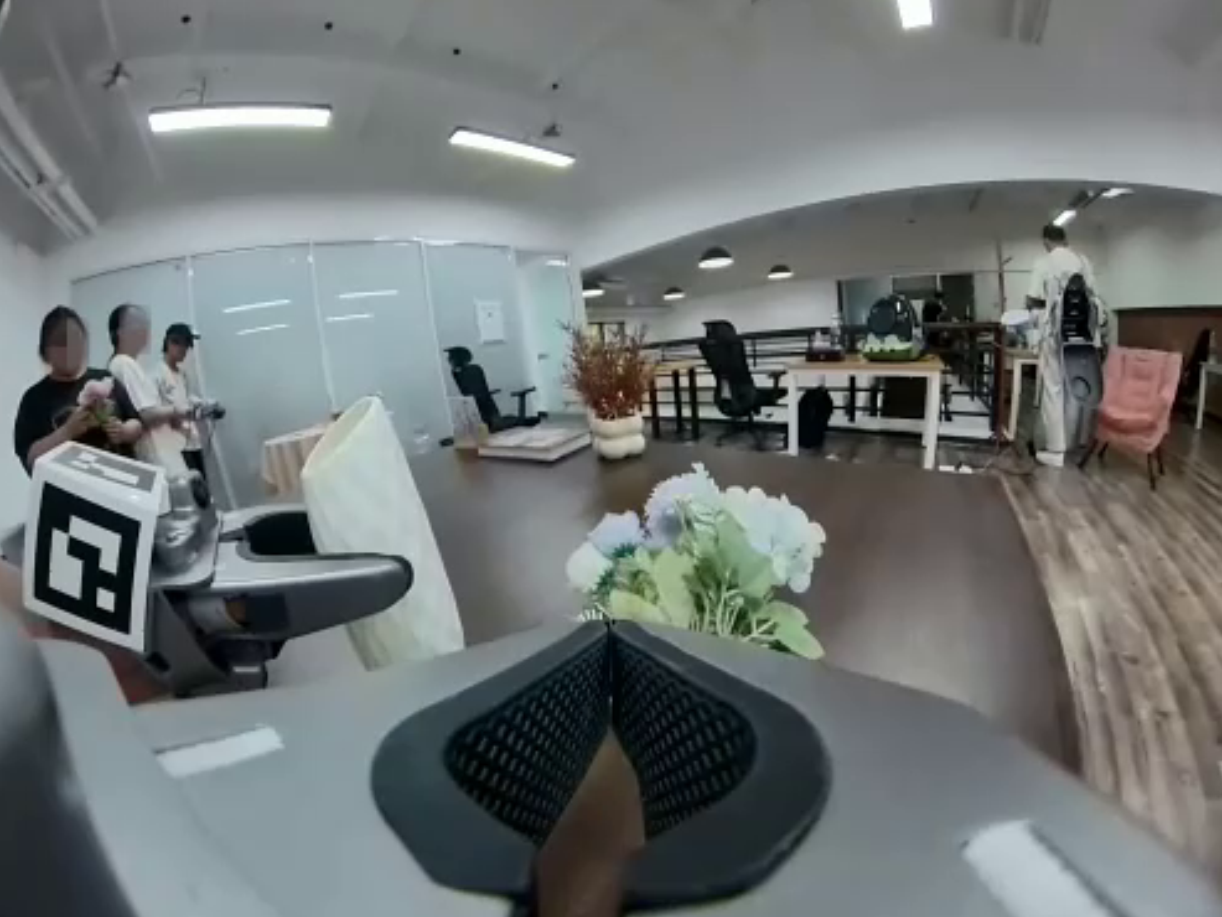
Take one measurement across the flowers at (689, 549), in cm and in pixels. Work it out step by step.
True span ≈ 15.8 cm
Opposite edges: (591, 532), (813, 572)
Span in pixels = sqrt((813 - 591)^2 + (572 - 532)^2) = 226 px
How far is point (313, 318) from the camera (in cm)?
261.2
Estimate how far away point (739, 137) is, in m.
2.92
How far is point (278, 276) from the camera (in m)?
2.36
